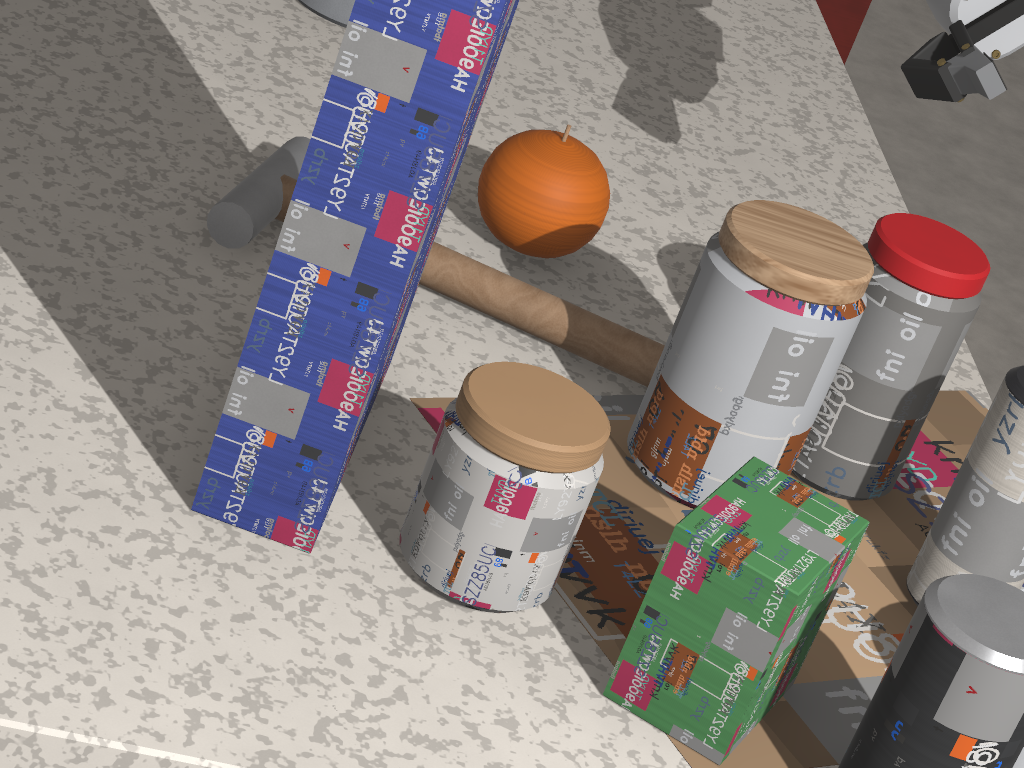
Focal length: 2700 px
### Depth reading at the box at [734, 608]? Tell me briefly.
1.16 metres, roughly.

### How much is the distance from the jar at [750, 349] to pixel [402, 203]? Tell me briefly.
Straight line: 0.25 metres.

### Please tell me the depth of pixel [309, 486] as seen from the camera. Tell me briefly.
Around 1.21 metres.

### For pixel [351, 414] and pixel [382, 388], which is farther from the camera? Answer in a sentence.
I'd go with pixel [382, 388].

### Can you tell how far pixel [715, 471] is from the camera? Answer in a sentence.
I'd say 1.35 metres.

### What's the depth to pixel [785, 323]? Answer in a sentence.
It's about 1.31 metres away.

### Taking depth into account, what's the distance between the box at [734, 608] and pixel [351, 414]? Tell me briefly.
Somewhere around 0.19 metres.

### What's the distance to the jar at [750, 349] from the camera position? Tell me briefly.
1.32 metres or so.

